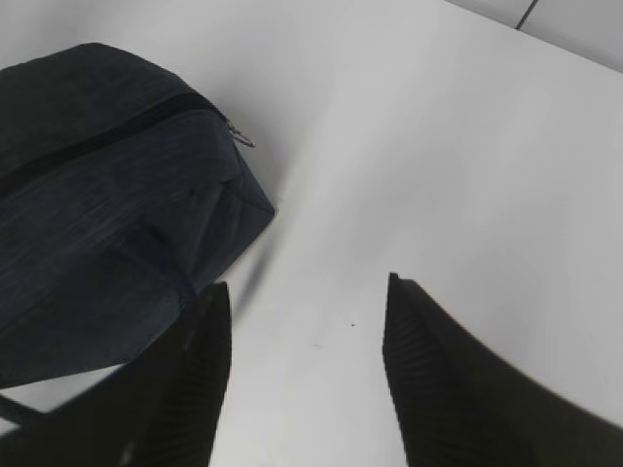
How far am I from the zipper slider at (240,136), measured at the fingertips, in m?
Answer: 0.326
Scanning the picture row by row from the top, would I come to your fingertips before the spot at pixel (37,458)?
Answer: yes
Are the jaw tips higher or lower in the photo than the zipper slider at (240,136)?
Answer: lower
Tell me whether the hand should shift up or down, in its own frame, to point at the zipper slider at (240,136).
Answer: down
